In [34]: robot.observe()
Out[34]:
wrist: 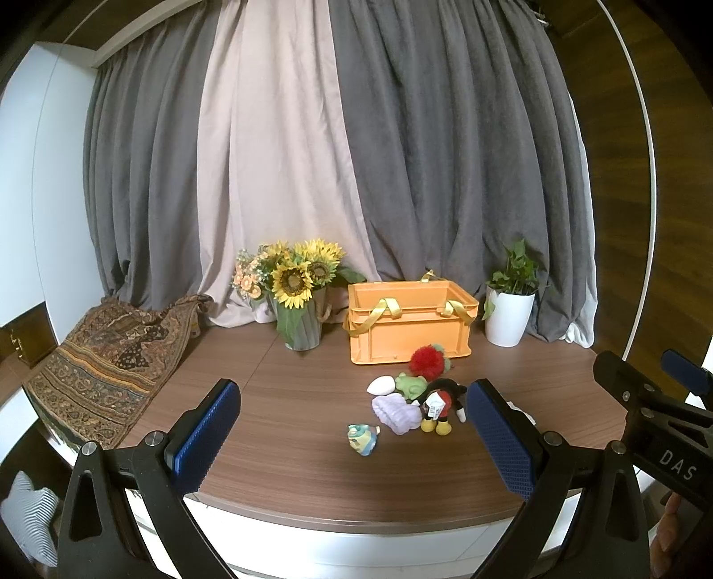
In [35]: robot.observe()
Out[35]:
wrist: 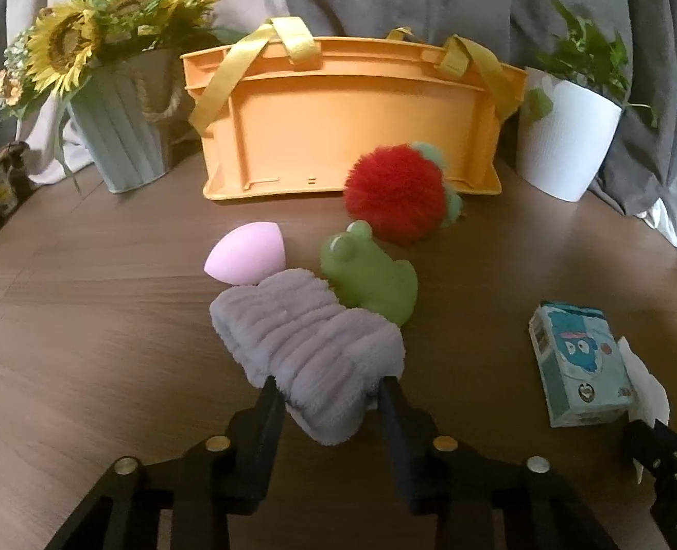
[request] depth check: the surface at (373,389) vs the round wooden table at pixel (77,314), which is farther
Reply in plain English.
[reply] In this photo, of the surface at (373,389) and the round wooden table at pixel (77,314), the more distant one is the round wooden table at pixel (77,314).
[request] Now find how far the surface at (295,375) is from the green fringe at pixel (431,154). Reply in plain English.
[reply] The Euclidean distance from the green fringe at pixel (431,154) to the surface at (295,375) measures 19.0 centimetres.
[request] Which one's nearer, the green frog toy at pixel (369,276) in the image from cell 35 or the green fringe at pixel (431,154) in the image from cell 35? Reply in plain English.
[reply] Between the green frog toy at pixel (369,276) in the image from cell 35 and the green fringe at pixel (431,154) in the image from cell 35, the one closer to the camera is the green frog toy.
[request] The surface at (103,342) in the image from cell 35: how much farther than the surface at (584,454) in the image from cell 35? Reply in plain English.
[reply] Seen from the camera, the surface at (103,342) in the image from cell 35 lies further off than the surface at (584,454) in the image from cell 35 by about 4.8 centimetres.
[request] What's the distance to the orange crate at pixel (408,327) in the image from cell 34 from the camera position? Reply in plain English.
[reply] The range from the camera to the orange crate at pixel (408,327) in the image from cell 34 is 58.7 centimetres.
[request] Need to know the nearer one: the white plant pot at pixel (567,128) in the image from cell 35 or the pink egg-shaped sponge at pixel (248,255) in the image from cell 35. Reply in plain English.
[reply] Looking at the white plant pot at pixel (567,128) in the image from cell 35 and the pink egg-shaped sponge at pixel (248,255) in the image from cell 35, the camera sits closer to the pink egg-shaped sponge.
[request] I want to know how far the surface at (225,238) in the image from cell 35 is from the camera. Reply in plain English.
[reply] The z-distance from the camera to the surface at (225,238) in the image from cell 35 is 18.3 centimetres.
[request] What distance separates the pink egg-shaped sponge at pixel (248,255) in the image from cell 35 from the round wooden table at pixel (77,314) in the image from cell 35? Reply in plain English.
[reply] Taking depth into account, the pink egg-shaped sponge at pixel (248,255) in the image from cell 35 and the round wooden table at pixel (77,314) in the image from cell 35 are 14.4 centimetres apart.
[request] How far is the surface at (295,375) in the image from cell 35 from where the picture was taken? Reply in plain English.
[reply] The range from the camera to the surface at (295,375) in the image from cell 35 is 10.5 centimetres.
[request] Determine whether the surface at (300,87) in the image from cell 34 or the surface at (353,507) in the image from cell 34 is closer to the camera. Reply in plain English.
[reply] Measured from the camera, the closer of the surface at (300,87) in the image from cell 34 and the surface at (353,507) in the image from cell 34 is the surface at (353,507) in the image from cell 34.
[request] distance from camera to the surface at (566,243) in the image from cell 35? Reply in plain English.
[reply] The surface at (566,243) in the image from cell 35 appears at a camera distance of 25.2 centimetres.
